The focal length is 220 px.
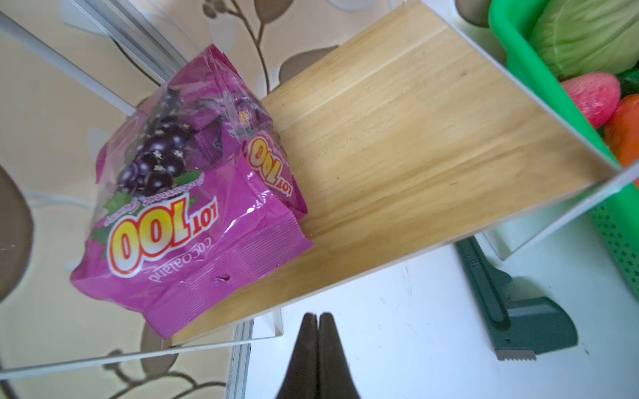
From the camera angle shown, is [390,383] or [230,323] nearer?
[230,323]

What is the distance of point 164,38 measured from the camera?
0.31 m

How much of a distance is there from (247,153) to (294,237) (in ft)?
0.17

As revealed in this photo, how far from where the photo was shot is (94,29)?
0.27 meters

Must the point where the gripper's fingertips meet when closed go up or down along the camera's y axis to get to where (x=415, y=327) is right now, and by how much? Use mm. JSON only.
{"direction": "down", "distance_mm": 80}

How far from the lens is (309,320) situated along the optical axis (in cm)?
8.7

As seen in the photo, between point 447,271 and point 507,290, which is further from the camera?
point 447,271

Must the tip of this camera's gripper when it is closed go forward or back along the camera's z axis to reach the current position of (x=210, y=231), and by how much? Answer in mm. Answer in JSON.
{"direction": "forward", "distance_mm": 25}

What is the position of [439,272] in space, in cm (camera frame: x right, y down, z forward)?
(13.6, 7.7, 25.2)

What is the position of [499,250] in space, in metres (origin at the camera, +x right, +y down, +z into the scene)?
(0.190, 0.050, 0.234)

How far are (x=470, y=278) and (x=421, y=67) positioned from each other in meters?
0.20

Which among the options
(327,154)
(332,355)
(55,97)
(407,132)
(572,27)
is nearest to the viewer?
(332,355)

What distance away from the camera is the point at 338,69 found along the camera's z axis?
20.5cm

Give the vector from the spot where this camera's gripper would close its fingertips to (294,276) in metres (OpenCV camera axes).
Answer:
(-0.015, -0.003, 0.054)

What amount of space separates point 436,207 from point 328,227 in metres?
0.07

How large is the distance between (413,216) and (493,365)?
0.617ft

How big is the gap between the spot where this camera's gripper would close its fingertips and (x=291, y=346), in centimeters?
23.9

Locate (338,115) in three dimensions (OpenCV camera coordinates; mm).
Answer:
(16, -65, 184)

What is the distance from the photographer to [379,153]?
0.15 meters

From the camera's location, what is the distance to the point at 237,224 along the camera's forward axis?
0.383 ft

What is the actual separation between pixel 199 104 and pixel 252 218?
9.0 centimetres

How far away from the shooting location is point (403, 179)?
14.1 centimetres

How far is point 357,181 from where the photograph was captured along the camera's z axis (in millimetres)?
154

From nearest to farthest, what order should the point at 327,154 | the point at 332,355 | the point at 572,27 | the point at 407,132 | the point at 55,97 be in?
the point at 332,355, the point at 407,132, the point at 327,154, the point at 572,27, the point at 55,97

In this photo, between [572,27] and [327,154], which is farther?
[572,27]

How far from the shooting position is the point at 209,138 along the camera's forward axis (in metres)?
0.14

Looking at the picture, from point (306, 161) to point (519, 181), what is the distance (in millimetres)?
133
